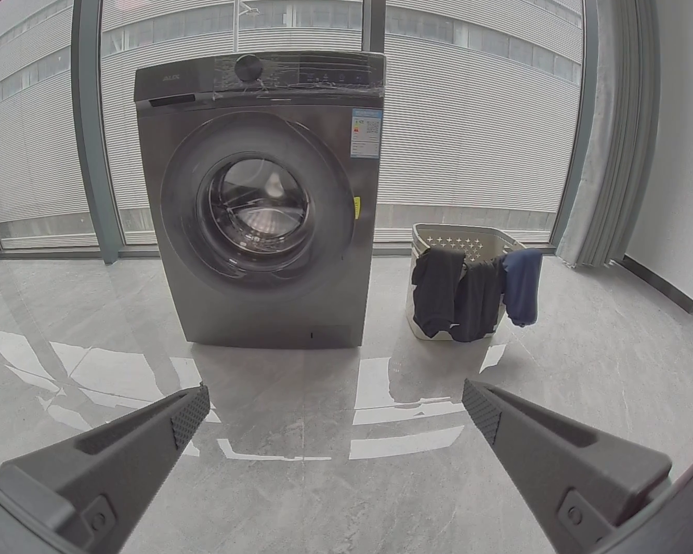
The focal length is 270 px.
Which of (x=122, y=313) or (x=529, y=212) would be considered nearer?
(x=122, y=313)

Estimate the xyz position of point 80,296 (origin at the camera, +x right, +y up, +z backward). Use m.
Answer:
(-1.278, -0.125, -0.959)

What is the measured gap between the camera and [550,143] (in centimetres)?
136.8

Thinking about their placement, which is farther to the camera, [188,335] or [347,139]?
[188,335]

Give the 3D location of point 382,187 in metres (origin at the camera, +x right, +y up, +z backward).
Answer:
(0.199, 0.479, -1.401)

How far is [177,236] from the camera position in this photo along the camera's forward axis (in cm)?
59.3

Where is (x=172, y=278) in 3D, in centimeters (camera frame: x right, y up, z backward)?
(-49.4, -1.3, -68.6)

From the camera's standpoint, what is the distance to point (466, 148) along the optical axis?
134.0 centimetres

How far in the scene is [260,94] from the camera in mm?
474

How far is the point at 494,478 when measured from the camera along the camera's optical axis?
1.689 feet

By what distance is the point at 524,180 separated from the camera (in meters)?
1.48

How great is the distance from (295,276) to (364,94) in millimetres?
464

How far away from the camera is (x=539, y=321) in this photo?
1.03m

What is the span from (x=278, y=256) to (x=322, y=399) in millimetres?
405

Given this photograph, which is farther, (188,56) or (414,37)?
(414,37)

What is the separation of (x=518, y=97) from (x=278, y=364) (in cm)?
181.3

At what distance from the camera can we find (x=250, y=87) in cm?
46.1

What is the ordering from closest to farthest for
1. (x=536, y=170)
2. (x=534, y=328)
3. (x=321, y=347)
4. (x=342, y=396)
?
(x=342, y=396) < (x=321, y=347) < (x=534, y=328) < (x=536, y=170)

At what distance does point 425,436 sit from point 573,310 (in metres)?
1.04

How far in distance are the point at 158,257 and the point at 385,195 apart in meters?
1.34

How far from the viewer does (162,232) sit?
0.61m

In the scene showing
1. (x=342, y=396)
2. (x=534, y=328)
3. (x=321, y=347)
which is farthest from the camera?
(x=534, y=328)

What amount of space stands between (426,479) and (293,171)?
2.493 feet
